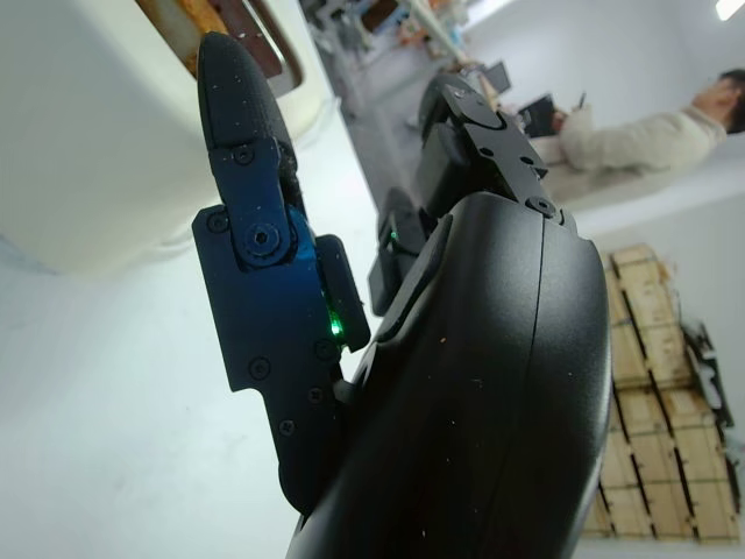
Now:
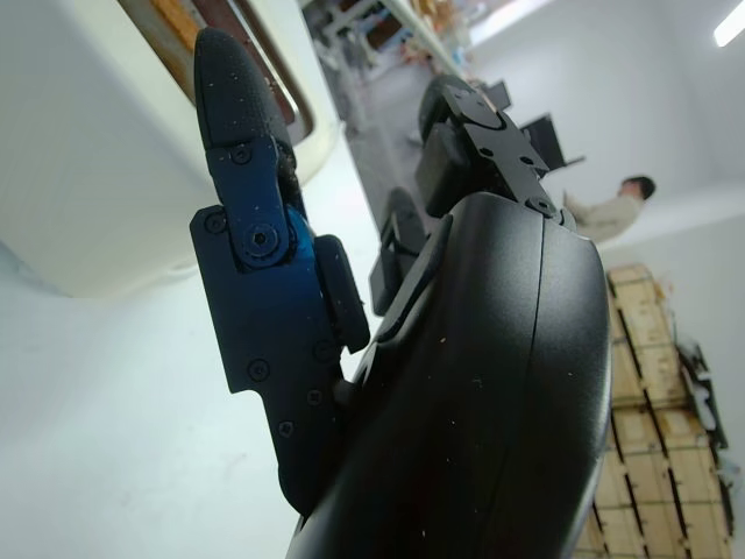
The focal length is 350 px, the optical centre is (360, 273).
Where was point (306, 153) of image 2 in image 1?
[293, 107]
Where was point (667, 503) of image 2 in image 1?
[674, 482]
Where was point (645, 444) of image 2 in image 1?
[651, 424]
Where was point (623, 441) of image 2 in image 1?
[628, 422]
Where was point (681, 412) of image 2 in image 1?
[686, 392]
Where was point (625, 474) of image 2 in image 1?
[631, 455]
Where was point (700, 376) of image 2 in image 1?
[705, 355]
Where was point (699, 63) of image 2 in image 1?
[701, 38]
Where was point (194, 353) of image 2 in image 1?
[188, 333]
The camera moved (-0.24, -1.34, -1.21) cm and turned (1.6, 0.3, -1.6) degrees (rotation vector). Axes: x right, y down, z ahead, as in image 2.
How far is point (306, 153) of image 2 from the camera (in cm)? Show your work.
In image 1: (293, 107)
Lens distortion: small
With the camera's turn undone = (293, 107) rotated by (-1.6, -0.3, 1.6) degrees = (296, 117)
Disparity in y = 117 − 153 = -36 px
Pixels from centre = 117 − 273 = -156 px
Depth = (focal length × move down − pixels from centre × move ahead) / disparity = (350 × (-1.34) − (-156) × (-1.21)) / (-36) = (-469 − 188.76) / (-36) = -657.76 / (-36) = 18.3 cm
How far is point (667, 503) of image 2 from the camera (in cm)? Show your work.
In image 1: (674, 482)
Lens distortion: too large to triangulate
Depth ≈ 217.1 cm
